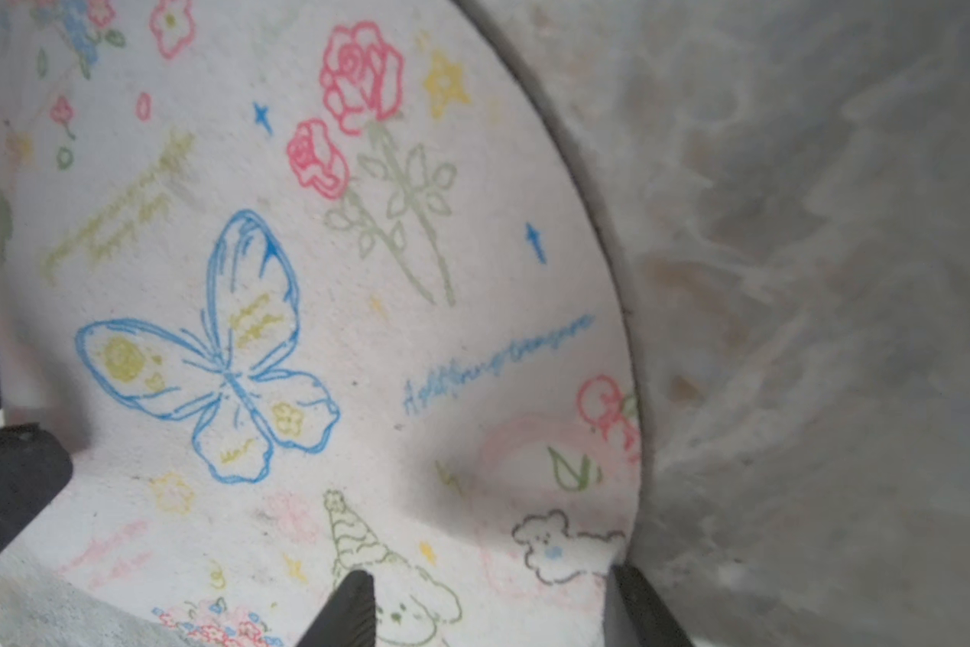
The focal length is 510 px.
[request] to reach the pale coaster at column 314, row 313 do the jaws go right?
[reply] no
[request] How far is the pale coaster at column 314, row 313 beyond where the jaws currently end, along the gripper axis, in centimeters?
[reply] 2.7 centimeters
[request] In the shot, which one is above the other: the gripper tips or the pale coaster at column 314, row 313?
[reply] the pale coaster at column 314, row 313
